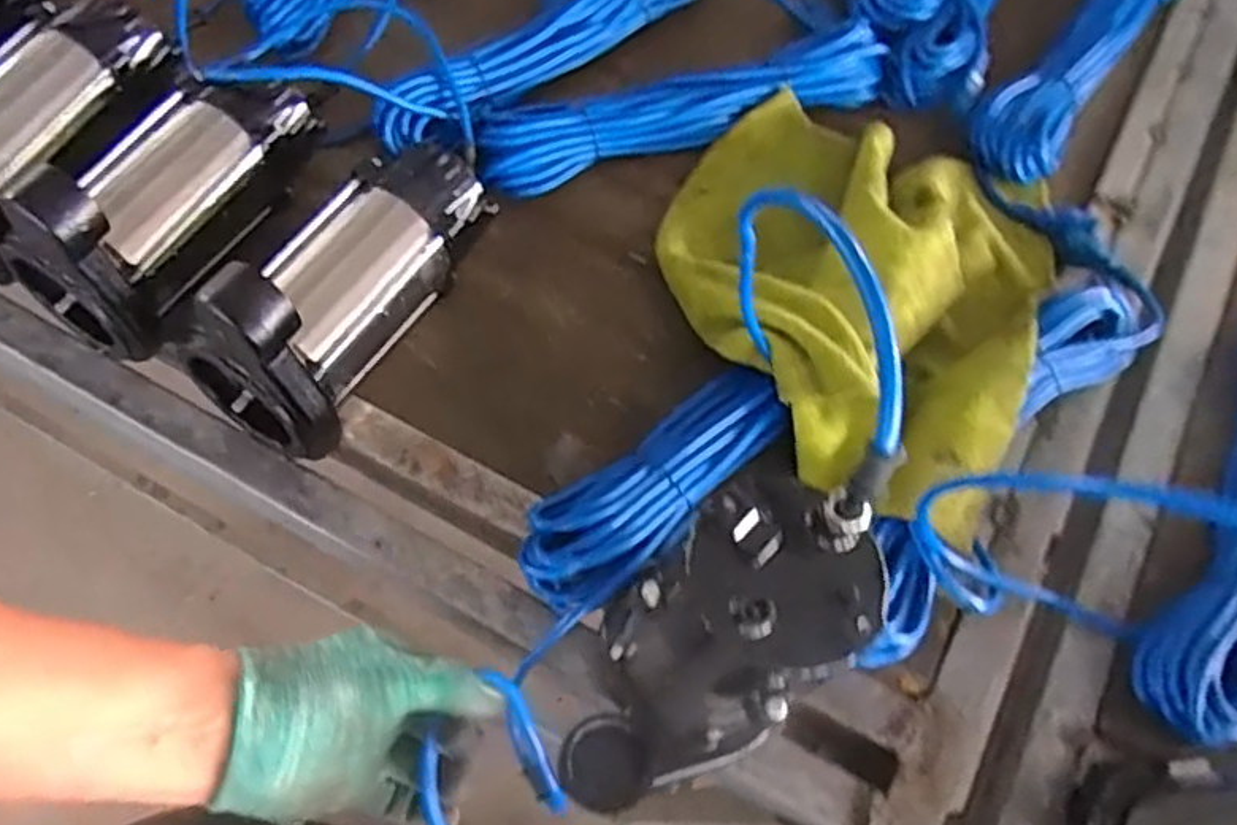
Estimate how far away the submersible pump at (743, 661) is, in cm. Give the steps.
Edge pixels: (866, 495), (566, 797)
True size ≈ 22.3 cm
Size in the image = √((866 − 566)² + (797 − 495)²) = 426 px
Focal length ≈ 910 px
Depth = focal length × true size / size in the image = 910 × 22.3 / 426 = 47.6 cm
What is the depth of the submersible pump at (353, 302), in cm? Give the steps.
Edge pixels: (448, 149), (251, 435)
True size ≈ 24.0 cm
Size in the image = √((448 − 251)² + (435 − 149)²) = 347 px
Depth = focal length × true size / size in the image = 910 × 24.0 / 347 = 62.9 cm
